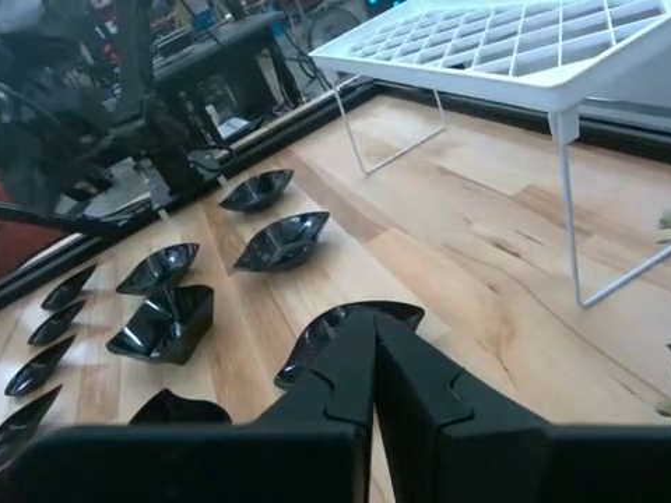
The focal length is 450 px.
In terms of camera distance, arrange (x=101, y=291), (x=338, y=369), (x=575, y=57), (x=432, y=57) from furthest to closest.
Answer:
(x=101, y=291) > (x=432, y=57) > (x=575, y=57) > (x=338, y=369)

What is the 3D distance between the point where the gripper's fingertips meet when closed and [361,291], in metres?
0.277

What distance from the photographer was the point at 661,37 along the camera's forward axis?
21.6cm

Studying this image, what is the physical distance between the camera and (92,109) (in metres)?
0.539

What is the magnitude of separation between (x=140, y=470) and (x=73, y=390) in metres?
0.507

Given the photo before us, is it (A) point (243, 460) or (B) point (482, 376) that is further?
(B) point (482, 376)

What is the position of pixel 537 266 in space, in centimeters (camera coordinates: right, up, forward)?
(14.7, -1.1, 33.0)

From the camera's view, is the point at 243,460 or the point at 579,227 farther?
the point at 579,227

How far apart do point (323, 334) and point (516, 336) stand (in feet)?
0.428

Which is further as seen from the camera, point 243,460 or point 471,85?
point 471,85

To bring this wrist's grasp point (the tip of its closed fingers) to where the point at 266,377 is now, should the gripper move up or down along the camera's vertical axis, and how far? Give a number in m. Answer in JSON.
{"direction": "down", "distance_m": 0.081}

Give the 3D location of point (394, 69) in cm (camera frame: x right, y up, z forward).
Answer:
(4.3, 13.3, 33.1)

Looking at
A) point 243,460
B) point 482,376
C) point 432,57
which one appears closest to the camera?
point 243,460

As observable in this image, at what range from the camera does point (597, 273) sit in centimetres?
30.6

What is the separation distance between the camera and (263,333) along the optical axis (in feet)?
1.320

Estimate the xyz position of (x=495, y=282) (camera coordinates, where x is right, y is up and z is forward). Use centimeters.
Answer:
(11.7, -2.3, 33.2)

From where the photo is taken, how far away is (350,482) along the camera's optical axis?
0.037 metres

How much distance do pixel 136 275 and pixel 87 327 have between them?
0.279 feet

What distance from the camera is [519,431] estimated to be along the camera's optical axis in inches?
1.60

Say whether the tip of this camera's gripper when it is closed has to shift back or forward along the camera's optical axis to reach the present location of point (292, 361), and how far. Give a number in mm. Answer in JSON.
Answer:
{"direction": "forward", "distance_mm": 218}

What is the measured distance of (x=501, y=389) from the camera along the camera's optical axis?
268 millimetres

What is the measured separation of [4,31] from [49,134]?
4.53 inches

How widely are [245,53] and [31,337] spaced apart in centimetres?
106.1

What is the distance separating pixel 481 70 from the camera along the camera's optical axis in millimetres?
275

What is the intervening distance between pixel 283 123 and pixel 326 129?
0.092 meters

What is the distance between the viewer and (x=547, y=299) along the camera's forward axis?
0.305 m

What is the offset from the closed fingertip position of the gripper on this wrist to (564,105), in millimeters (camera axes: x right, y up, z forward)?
(96, 86, 99)
